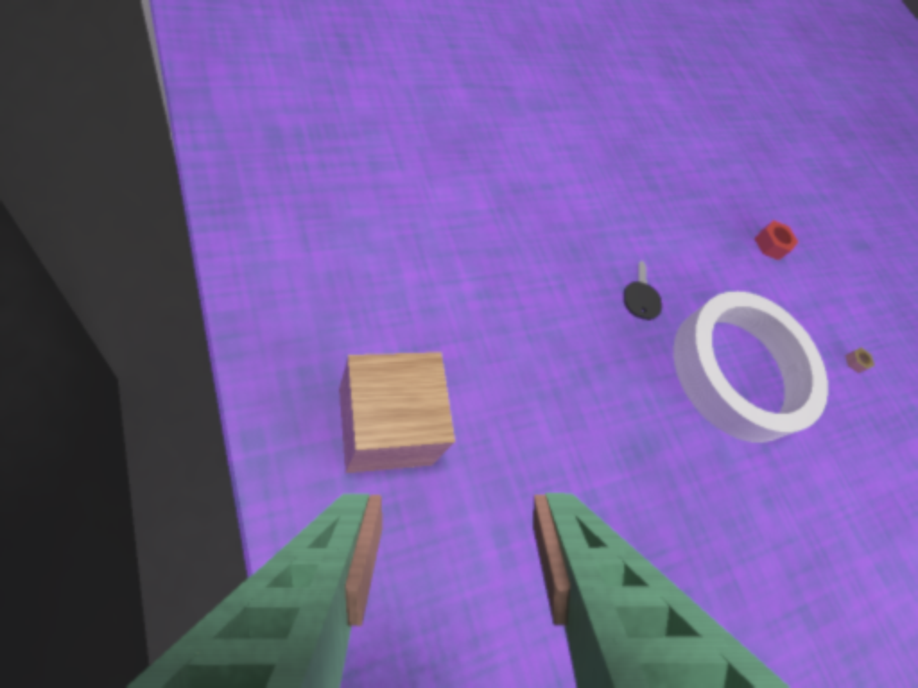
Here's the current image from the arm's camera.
In this picture, how far from the camera is the key?
15 in.
Are the gripper fingertips closer than 30 in to the roll of tape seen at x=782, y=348?
Yes.
If the hand keeps moving straight where it points, how far until the fingertips are level with the block?
6 in.
the 3d offset from hand to the nut seen at x=777, y=240 in hand frame
10 in right, then 0 in up, then 14 in forward.
What's the sideways correction so the jaws line up with the block?
1 in left.
Sideways and up-down adjustment to point the claw at the surface at x=526, y=606?
1 in right, then 6 in down.
Straight-line distance, gripper fingertips to the nut seen at x=859, y=361?
17 in.
left or right of the gripper, the surface at x=757, y=635?
Right.
